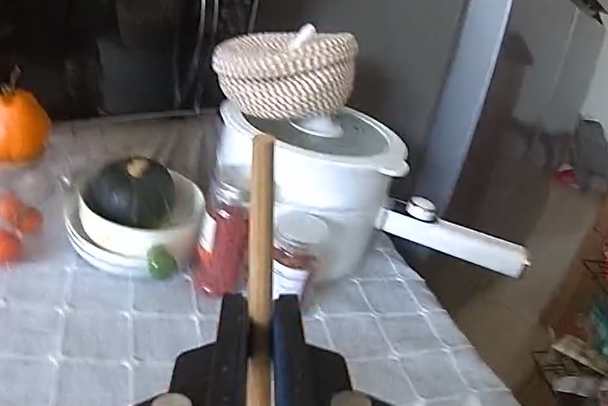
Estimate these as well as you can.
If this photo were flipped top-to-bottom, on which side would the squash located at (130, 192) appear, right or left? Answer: left
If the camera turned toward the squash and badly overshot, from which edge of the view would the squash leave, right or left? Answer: right
